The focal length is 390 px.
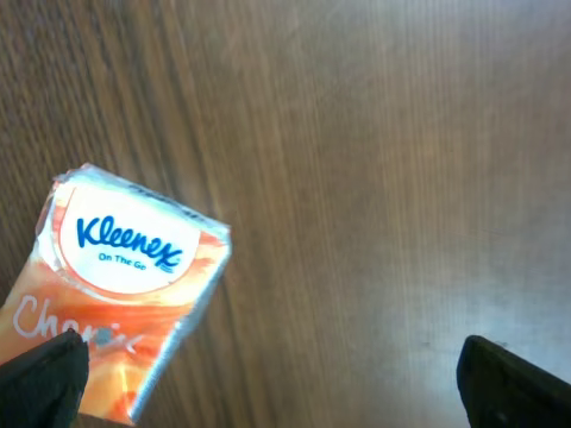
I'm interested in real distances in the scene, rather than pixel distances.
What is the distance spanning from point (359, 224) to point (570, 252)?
0.100 metres

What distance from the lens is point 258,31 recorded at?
12.6 cm

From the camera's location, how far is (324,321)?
0.161m

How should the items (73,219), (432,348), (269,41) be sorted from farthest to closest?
(432,348) → (269,41) → (73,219)

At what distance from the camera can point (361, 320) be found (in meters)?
0.164

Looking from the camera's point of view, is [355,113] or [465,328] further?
[465,328]

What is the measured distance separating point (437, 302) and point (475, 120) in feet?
0.251

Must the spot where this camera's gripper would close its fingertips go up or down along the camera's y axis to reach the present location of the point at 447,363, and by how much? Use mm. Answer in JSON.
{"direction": "down", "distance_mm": 34}

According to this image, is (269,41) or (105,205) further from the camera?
(269,41)

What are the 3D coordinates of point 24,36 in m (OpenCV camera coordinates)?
(-0.080, -0.055, 0.114)

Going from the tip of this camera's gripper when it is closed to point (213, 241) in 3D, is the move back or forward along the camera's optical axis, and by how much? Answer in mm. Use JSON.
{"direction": "forward", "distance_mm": 21}

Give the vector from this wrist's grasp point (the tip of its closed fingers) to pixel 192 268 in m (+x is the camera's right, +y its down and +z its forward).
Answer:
(-0.024, -0.018, 0.018)

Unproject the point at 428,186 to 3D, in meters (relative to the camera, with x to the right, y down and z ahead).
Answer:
(0.056, -0.011, 0.152)

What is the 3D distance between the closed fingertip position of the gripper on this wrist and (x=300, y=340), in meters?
0.070

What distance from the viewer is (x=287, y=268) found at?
0.151 metres

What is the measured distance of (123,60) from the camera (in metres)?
0.121

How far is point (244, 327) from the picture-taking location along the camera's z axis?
0.509 ft

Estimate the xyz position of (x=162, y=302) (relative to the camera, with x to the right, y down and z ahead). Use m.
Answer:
(-0.037, 0.027, 0.115)

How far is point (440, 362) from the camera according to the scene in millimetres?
178

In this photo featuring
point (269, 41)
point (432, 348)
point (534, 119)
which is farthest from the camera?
point (432, 348)

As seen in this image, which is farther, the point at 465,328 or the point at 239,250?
the point at 465,328

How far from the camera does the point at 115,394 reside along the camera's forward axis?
4.86 inches

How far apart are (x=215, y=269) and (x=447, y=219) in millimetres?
96

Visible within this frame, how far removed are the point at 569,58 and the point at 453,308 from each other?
4.24 inches

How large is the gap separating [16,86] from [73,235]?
0.179 feet

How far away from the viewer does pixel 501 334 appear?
0.180 m
